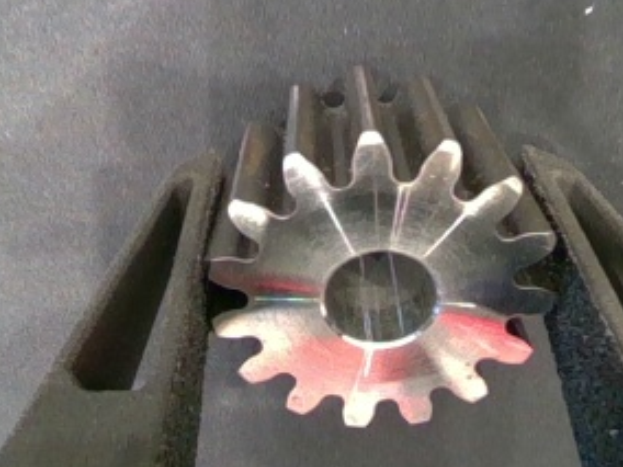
Query: If you stretched a string from pixel column 5, row 327 straight to pixel column 211, row 88, how long would it be?
Result: Somewhere around 73 mm.
Query: Estimate the camera's range to pixel column 549, row 439.
Result: Maybe 161 mm.
Query: What's the camera depth reading for pixel column 23, row 290?
Result: Maybe 149 mm.
Query: Which is more close to camera, pixel column 5, row 327 or pixel column 174, row 435?
Result: Pretty sure it's pixel column 174, row 435.
Query: Not the pixel distance, the real one: how far is pixel column 380, row 110 from pixel column 174, row 435?
Result: It's about 55 mm.
Query: Which one is closer to the lens, pixel column 211, row 88 or pixel column 380, row 110, in this image?
Result: The closer one is pixel column 380, row 110.
Query: Quick one: depth of pixel column 371, row 384?
Result: The depth is 107 mm.
